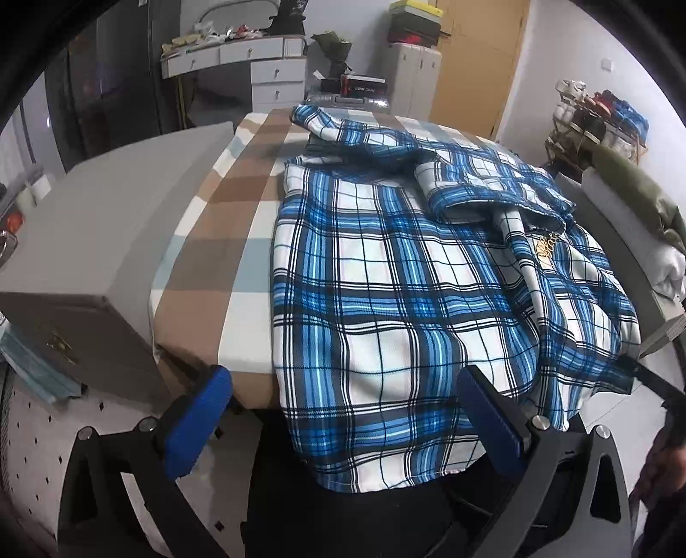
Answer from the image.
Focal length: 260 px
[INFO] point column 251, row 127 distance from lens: 0.455 meters
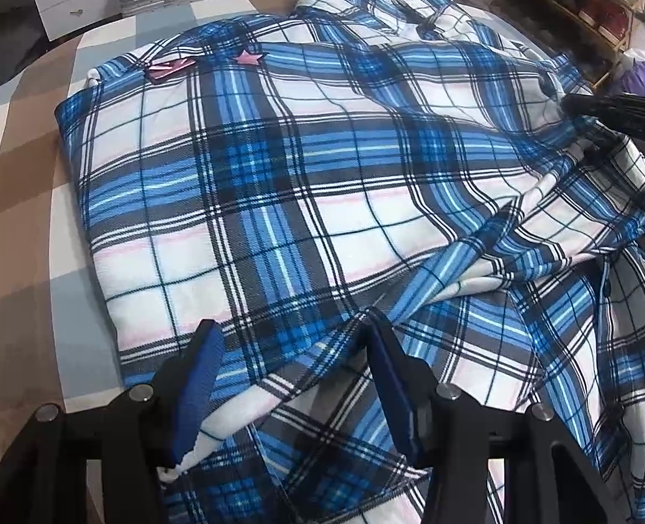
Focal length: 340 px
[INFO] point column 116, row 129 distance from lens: 0.162 meters
